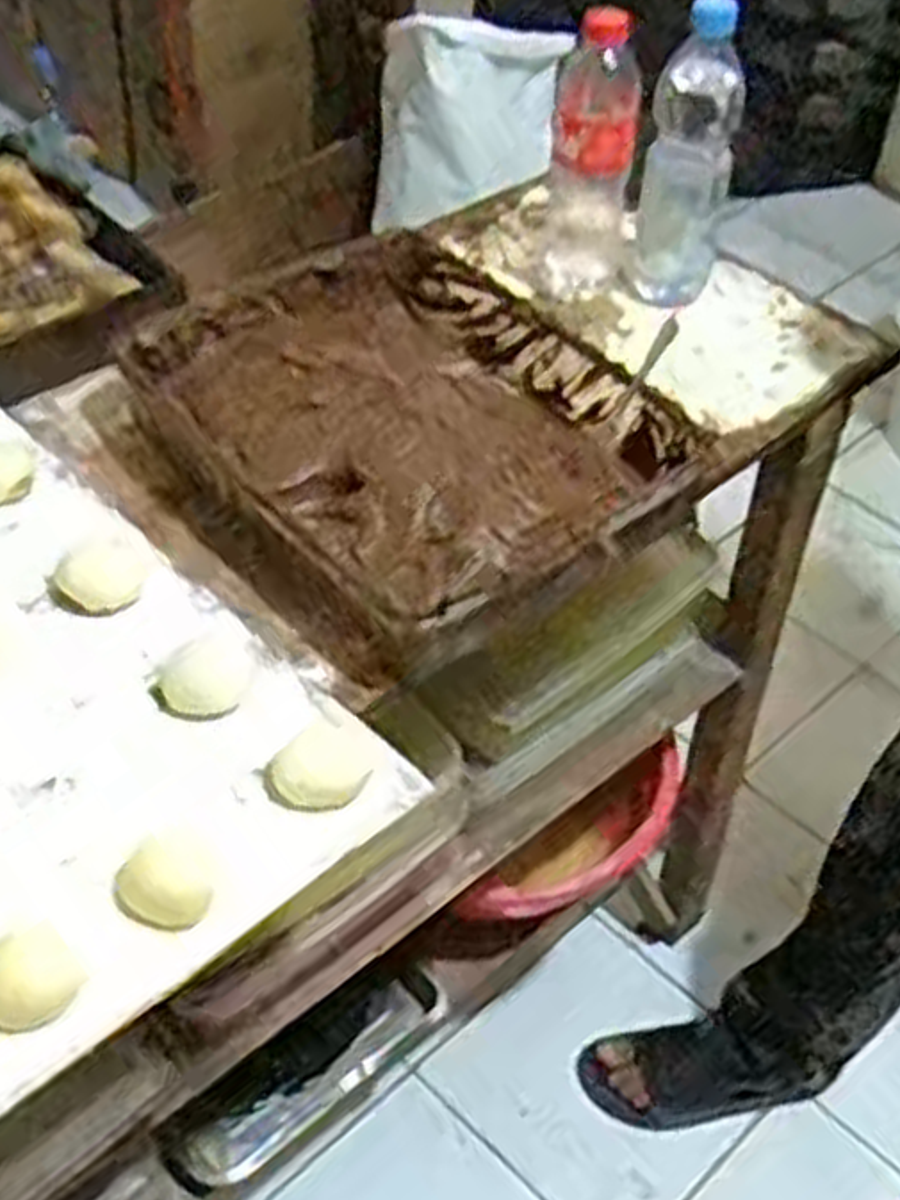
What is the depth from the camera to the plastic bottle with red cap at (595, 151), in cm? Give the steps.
Edges: (608, 5), (575, 298)
Physical span parallel to the image plane ≈ 23.7 cm
Span in the image = sqrt((608 - 575)^2 + (298 - 5)^2) = 295 px
Focal length ≈ 1380 px
Distance from the camera = focal length * physical span / span in the image = 1380 * 23.7 / 295 = 110.9 cm
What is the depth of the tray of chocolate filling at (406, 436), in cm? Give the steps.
Edges: (237, 286), (565, 569)
Physical span parallel to the image plane ≈ 30.7 cm
Span in the image = sqrt((565 - 237)^2 + (569 - 286)^2) = 433 px
Distance from the camera = focal length * physical span / span in the image = 1380 * 30.7 / 433 = 97.8 cm
